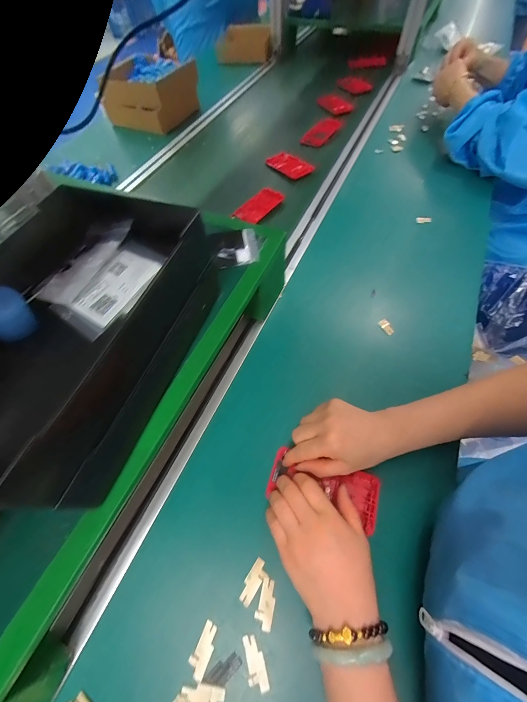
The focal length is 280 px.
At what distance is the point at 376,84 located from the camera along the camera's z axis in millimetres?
856

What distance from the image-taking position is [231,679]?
26.1 cm

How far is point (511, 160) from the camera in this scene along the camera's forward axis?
0.55 m

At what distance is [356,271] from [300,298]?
230 mm

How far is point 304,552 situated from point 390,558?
4.72 inches

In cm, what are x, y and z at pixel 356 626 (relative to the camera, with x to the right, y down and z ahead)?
(7.4, 21.8, 22.4)

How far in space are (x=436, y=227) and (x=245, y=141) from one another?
66.0 cm

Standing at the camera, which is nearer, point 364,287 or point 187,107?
point 187,107

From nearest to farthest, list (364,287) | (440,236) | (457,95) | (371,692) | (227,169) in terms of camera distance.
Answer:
1. (371,692)
2. (457,95)
3. (440,236)
4. (227,169)
5. (364,287)

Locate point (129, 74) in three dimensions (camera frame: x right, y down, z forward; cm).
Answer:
(-36.3, -74.9, 76.6)

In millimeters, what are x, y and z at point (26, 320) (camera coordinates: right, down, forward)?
(-209, -27, 250)

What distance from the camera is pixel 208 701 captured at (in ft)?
0.83

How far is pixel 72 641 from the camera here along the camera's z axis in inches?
10.83

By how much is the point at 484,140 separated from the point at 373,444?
676 millimetres

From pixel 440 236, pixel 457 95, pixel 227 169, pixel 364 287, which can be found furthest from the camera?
pixel 364 287

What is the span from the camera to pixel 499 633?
0.17m

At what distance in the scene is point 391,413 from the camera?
0.33 m

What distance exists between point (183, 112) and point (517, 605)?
3.619ft

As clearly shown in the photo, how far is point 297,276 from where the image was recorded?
106.7 cm

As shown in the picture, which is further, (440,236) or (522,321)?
(440,236)

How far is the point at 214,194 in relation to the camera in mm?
986

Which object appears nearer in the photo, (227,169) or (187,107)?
(187,107)

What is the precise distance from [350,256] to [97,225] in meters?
0.85
